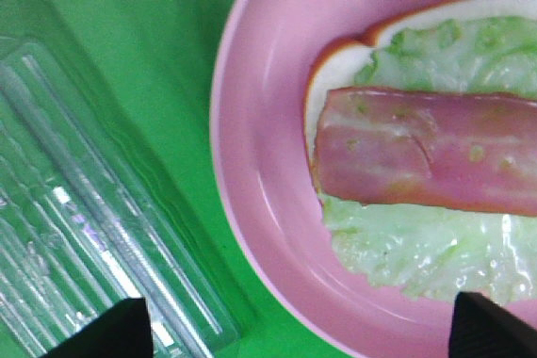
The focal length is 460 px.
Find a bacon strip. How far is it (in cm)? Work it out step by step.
Position in the image: (484, 153)
Edge pixels: (456, 209), (464, 94)
Size in pixels = √((464 - 456)² + (209 - 94)²) = 115 px
True size ≈ 4.3 cm
Distance from the camera = focal length · true size / size in pixels = 460 · 4.3 / 115 = 17.2 cm
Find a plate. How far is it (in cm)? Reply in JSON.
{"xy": [273, 40], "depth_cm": 18.2}
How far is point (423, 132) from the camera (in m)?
0.172
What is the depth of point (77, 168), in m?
0.227
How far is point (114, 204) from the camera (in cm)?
23.1
